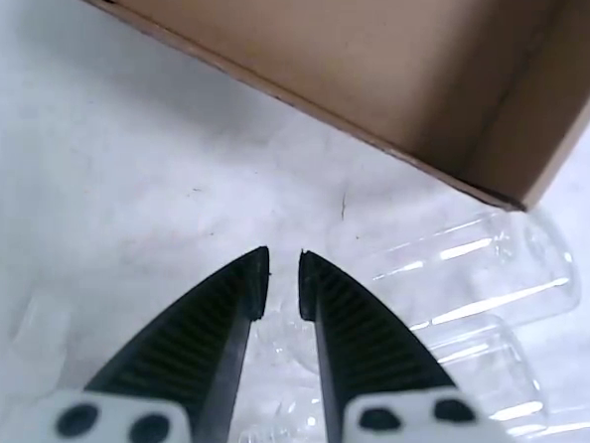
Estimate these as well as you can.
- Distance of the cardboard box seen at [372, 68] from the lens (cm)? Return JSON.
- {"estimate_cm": 17.3}
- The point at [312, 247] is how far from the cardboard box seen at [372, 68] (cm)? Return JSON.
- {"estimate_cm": 7.5}
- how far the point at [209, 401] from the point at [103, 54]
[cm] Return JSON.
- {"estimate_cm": 14.2}
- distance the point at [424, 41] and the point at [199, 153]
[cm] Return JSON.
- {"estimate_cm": 9.8}
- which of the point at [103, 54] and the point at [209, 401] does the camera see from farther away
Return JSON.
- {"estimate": "point at [103, 54]"}
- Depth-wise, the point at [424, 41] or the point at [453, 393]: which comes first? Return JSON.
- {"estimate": "point at [453, 393]"}
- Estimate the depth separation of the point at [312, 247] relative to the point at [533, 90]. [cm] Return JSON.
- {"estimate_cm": 3.5}
